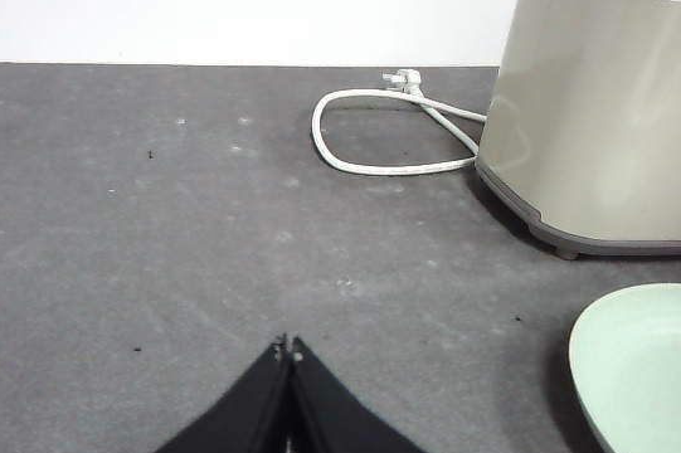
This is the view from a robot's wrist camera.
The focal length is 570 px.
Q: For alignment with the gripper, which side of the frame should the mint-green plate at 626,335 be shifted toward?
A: left
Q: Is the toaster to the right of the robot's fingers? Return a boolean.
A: true
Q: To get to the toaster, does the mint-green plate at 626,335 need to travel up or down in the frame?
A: up
